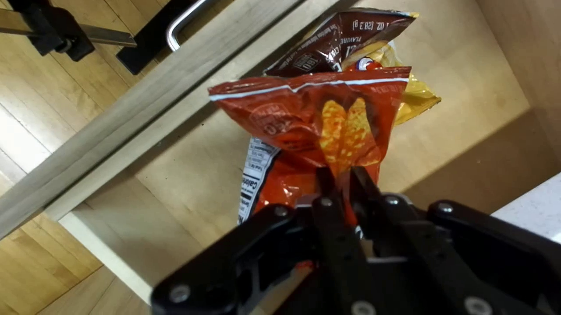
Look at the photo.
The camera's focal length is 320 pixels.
Of the two, the red bag at 298,131 and the spot at pixel 121,130, the farther is the spot at pixel 121,130.
Of the two, the spot at pixel 32,129 and the spot at pixel 147,199, the farther is the spot at pixel 32,129.
Of the two, the spot at pixel 98,12 and the spot at pixel 118,246, the farther is the spot at pixel 98,12.
Of the two, the spot at pixel 392,87 and the spot at pixel 132,260, the farther is the spot at pixel 132,260.
